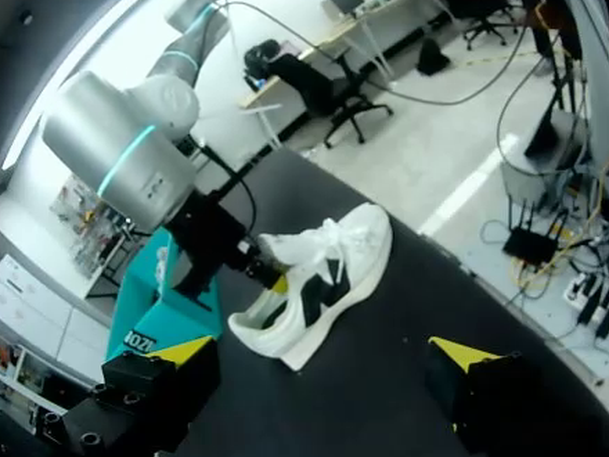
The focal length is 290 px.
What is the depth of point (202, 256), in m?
0.305
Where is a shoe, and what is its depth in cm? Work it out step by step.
Location: (337, 261)
Edges: (242, 342), (372, 205)
Span in the image = sqrt((372 - 242)^2 + (342 - 205)^2) = 189 px
True span: about 28.2 cm
Distance = focal length * true span / span in the image = 290 * 28.2 / 189 = 43.3 cm
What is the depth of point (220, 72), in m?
2.705
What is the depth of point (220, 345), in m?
0.542
